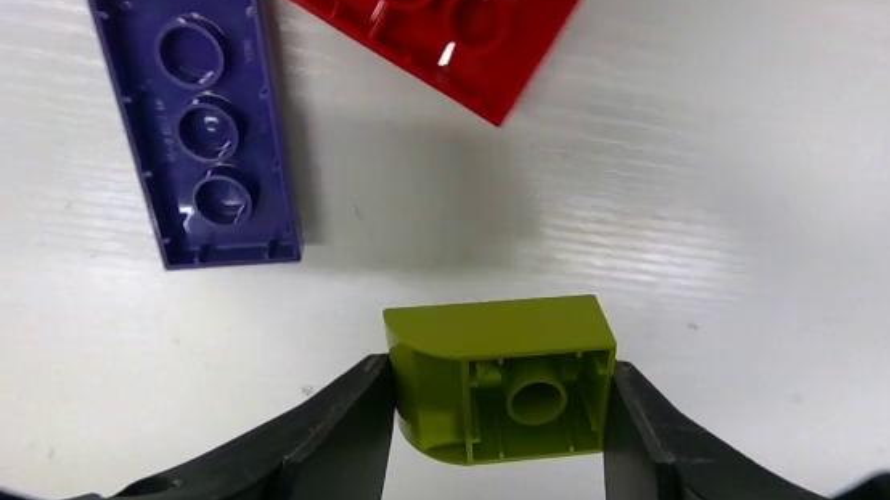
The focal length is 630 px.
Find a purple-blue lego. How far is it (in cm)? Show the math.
Location: (183, 40)
Edges: (125, 129), (275, 97)
Size in pixels = √((275 − 125)² + (129 − 97)²) = 153 px
True size ≈ 3.1 cm
Depth = focal length × true size / size in pixels = 630 × 3.1 / 153 = 12.8 cm
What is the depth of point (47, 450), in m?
0.181
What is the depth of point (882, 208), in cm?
19.2
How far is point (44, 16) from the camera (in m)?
0.129
